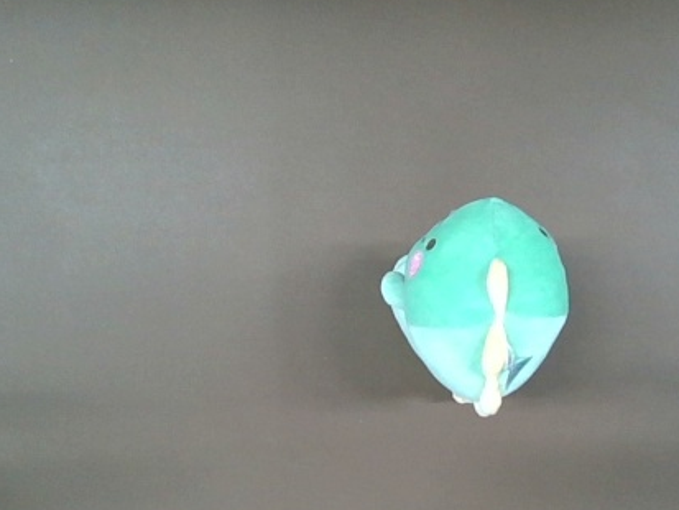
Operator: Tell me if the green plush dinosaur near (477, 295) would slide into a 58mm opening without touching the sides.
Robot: No.
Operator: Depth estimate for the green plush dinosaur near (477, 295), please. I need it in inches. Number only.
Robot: 14.4
